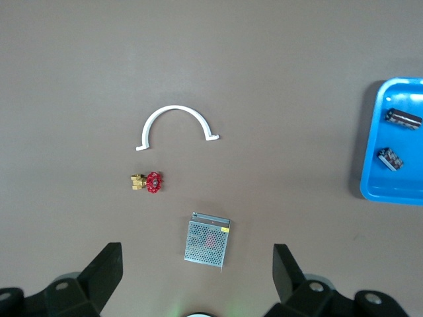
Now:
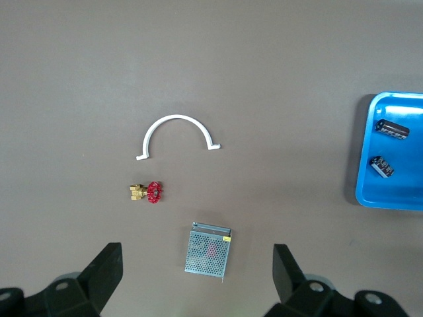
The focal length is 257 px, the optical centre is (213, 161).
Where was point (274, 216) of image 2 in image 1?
[274, 208]
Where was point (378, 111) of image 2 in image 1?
[388, 100]
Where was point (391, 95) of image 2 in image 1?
[403, 81]
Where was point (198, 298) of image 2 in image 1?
[198, 286]
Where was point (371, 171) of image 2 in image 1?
[378, 163]
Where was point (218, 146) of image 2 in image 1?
[216, 136]
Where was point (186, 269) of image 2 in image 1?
[185, 258]
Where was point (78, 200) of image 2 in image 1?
[83, 189]
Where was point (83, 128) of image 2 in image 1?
[85, 119]
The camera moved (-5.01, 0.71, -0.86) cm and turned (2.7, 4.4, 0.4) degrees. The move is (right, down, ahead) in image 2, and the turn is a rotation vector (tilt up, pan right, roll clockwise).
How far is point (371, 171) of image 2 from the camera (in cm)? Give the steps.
In image 1: (378, 163)
Lens distortion: small
Without the rotation = (378, 163) rotated by (-2.7, -4.4, -0.4) degrees = (352, 174)
Parallax in x = 352 − 371 = -19 px
Pixels from centre = 352 − 213 = 139 px
Depth = (focal length × move right − pixels from centre × move ahead) ÷ parallax = (257 × (-5.01) − 139 × (-0.86)) ÷ (-19) = (-1287.57 − (-119.54)) ÷ (-19) = -1168.03 ÷ (-19) = 61.5 cm
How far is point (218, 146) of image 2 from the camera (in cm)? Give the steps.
In image 1: (216, 136)
Lens distortion: small
Without the rotation = (216, 136) rotated by (-2.7, -4.4, -0.4) degrees = (196, 148)
Parallax in x = 196 − 218 = -22 px
Pixels from centre = 196 − 213 = -17 px
Depth = (focal length × move right − pixels from centre × move ahead) ÷ parallax = (257 × (-5.01) − (-17) × (-0.86)) ÷ (-22) = (-1287.57 − 14.62) ÷ (-22) = -1302.19 ÷ (-22) = 59.2 cm
